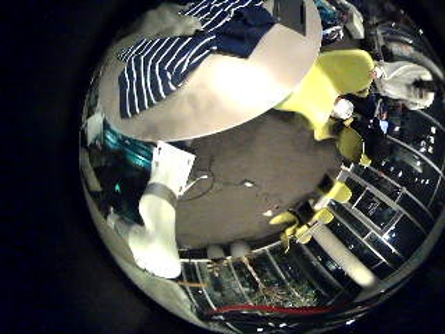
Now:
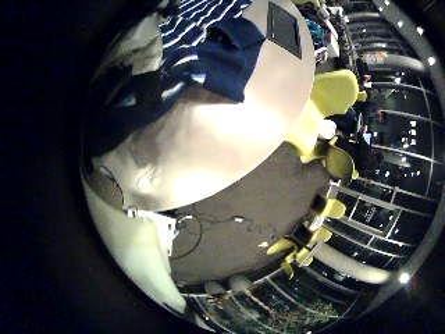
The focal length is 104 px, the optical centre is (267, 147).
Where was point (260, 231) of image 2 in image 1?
[267, 199]
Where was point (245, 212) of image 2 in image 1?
[255, 178]
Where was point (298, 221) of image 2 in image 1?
[304, 198]
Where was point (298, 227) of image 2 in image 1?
[303, 204]
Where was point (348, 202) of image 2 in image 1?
[355, 189]
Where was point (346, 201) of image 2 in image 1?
[354, 187]
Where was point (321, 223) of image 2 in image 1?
[326, 204]
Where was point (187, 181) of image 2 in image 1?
[210, 116]
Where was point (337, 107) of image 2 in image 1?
[350, 86]
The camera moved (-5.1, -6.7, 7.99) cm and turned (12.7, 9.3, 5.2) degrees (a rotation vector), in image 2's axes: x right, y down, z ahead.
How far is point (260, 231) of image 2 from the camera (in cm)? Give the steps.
Same point in image 1: (267, 199)
Lens distortion: too large to triangulate
Estimated depth ≈ 138.3 cm
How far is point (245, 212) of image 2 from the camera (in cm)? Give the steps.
Same point in image 1: (255, 178)
Lens distortion: too large to triangulate
Estimated depth ≈ 115.6 cm
